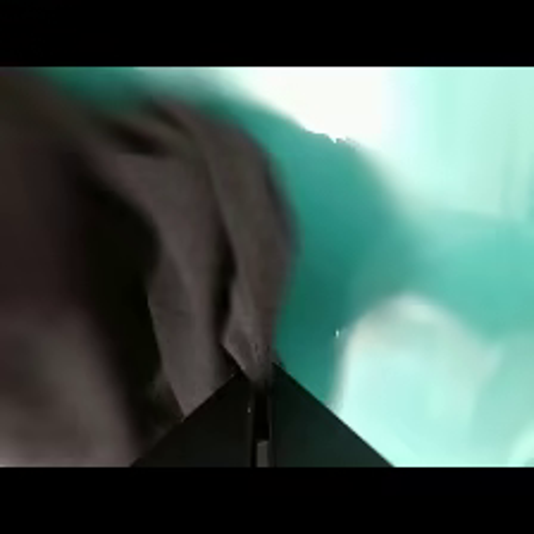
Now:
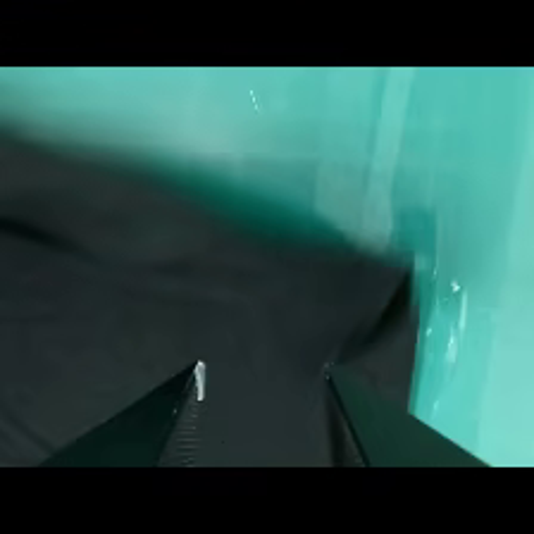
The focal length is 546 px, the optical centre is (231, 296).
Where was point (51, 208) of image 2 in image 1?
out of view
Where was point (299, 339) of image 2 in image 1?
out of view
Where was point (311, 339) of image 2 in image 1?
out of view
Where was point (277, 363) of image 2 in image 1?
out of view
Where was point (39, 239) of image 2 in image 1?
out of view
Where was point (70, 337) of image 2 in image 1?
out of view
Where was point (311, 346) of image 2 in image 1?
out of view
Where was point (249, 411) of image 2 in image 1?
out of view
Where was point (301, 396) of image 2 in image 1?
out of view
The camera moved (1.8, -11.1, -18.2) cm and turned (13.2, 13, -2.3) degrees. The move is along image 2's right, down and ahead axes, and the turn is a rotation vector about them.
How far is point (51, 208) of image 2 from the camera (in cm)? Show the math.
Same point in image 1: out of view, so can't triangulate
Depth ≈ 31.4 cm
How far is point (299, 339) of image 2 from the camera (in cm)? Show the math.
Same point in image 1: out of view, so can't triangulate
Depth ≈ 30.8 cm
